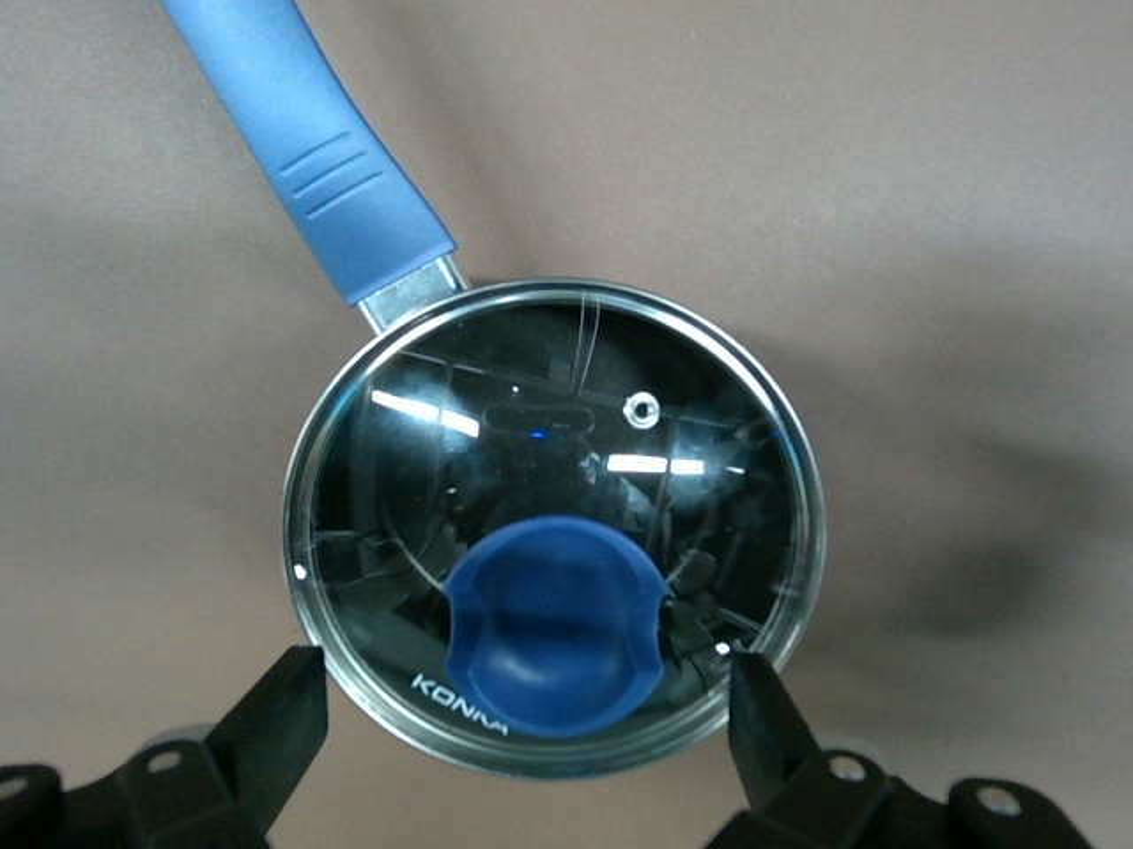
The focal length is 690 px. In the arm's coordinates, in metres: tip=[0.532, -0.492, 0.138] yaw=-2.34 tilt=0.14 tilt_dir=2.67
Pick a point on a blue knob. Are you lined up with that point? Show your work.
Blue knob: pixel (554, 623)
Where the gripper would land: (530, 658)
Error right in the picture ≈ 0.006 m
Error up in the picture ≈ 0.008 m
Picture right, in the arm's axes = (cos(yaw), sin(yaw)) = (cos(-2.34), sin(-2.34)) = (-0.696, -0.718)
Picture up, in the arm's axes = (-sin(yaw), cos(yaw)) = (0.718, -0.696)
Move = error right × picture right + error up × picture up = 0.006 × (-0.696, -0.718) + 0.008 × (0.718, -0.696) = (0.002, -0.010) m
New position = tip + move = (0.532, -0.492) + (0.002, -0.010) = (0.534, -0.502) m
Length of the move = √(0.002² + (-0.010)²) = 0.010 m
Lined up (within 0.02 m)? 0.010 < 0.02, so yes
